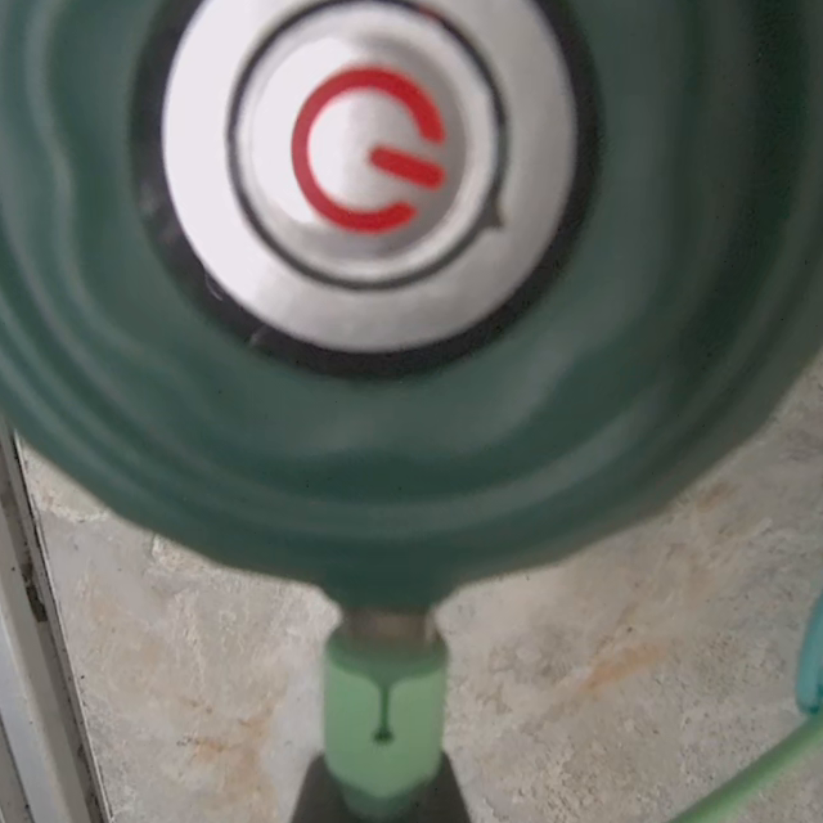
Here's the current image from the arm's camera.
Operator: What distance separates the light green plug from the camera? (in cm) No need to be exact. Answer in JSON.
Robot: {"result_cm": 8}
Operator: need width of the light green plug
(in cm) No need to be exact. Answer in JSON.
Robot: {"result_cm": 1}
